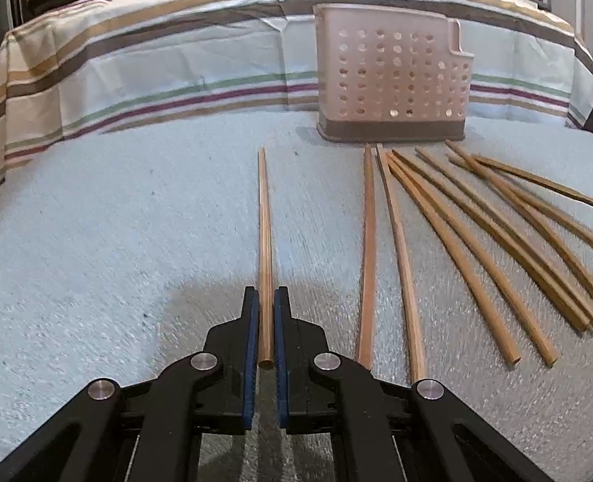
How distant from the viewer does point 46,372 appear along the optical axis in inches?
4.57

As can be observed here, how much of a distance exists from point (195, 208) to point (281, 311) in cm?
14.9

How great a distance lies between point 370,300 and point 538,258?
12.4cm

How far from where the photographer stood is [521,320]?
141 millimetres

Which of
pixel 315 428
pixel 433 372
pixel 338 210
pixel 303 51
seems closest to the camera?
pixel 315 428

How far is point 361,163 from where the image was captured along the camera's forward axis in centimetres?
28.7

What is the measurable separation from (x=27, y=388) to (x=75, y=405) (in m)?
0.102

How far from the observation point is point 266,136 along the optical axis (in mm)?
345

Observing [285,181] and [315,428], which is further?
[285,181]

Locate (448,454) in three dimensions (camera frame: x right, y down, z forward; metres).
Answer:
(0.030, 0.041, 0.049)

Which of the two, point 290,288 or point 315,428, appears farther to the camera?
point 290,288

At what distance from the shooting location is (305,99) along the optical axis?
497 millimetres

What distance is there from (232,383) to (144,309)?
103mm

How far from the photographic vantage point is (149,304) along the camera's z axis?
0.518 feet

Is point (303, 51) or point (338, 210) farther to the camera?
point (303, 51)

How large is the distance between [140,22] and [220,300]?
49.4 centimetres

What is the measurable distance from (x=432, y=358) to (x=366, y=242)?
0.266 feet

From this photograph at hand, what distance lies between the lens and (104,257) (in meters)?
0.187

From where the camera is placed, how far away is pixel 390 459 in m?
0.049

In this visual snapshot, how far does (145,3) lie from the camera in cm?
38.5

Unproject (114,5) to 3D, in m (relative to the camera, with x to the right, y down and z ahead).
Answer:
(-0.300, -0.395, 0.385)

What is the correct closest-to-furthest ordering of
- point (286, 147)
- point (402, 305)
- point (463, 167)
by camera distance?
point (402, 305) < point (463, 167) < point (286, 147)

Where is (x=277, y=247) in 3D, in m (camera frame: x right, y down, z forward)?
(-0.011, 0.004, 0.196)
